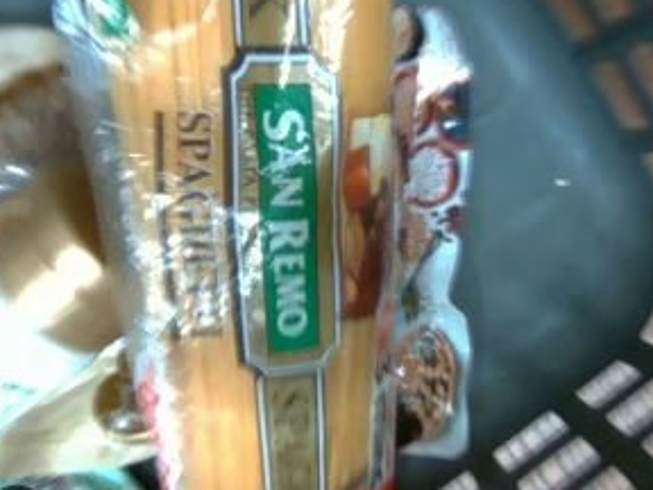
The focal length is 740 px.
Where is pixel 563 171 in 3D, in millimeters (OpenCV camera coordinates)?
(88, -27, 267)

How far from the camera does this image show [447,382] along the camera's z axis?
26.0 cm

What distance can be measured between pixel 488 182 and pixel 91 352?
14.7cm

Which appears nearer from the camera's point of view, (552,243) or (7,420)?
(7,420)

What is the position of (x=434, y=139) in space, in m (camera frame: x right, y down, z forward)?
(0.038, -0.037, 0.256)

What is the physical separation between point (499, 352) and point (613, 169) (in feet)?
0.26

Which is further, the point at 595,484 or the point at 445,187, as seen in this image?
the point at 445,187

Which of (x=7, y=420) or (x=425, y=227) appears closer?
(x=7, y=420)

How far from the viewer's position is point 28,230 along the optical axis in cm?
19.1

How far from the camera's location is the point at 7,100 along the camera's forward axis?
9.64 inches

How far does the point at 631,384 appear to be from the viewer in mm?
225

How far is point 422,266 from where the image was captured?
0.26 meters

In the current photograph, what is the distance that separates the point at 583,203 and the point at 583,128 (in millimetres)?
27

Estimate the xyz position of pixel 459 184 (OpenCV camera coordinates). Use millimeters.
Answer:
(47, -21, 259)

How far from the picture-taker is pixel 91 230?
7.35 inches

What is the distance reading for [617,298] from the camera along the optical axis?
0.26 metres

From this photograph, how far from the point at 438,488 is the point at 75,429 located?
0.12 meters

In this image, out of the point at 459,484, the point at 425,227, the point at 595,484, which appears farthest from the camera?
the point at 425,227

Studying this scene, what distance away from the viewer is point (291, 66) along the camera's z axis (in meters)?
0.14

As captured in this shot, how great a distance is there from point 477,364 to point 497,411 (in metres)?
0.02

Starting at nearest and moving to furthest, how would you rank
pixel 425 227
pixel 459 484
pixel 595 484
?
pixel 595 484, pixel 459 484, pixel 425 227

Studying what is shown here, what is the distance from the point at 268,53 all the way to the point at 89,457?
14.3 centimetres

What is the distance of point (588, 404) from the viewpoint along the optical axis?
0.23 metres
